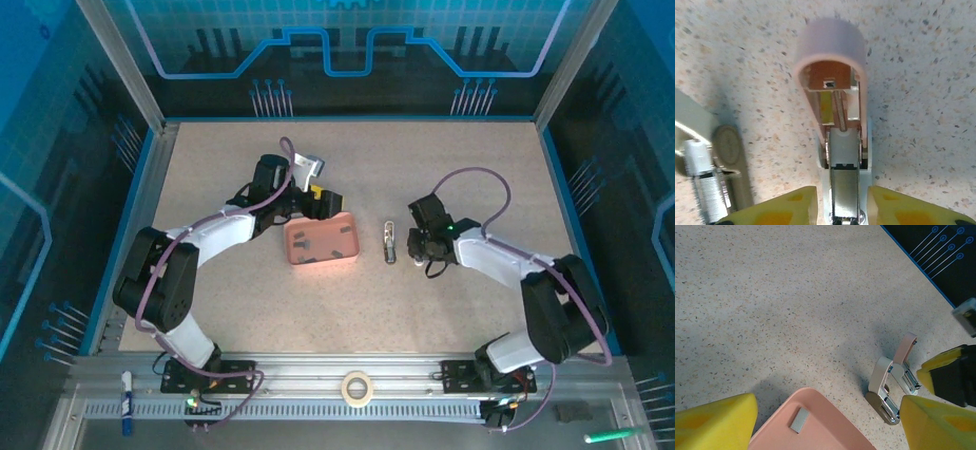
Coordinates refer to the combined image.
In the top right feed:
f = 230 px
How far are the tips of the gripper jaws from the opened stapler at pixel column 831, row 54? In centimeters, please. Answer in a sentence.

The gap between the jaw tips and the opened stapler at pixel column 831, row 54 is about 6.1 cm.

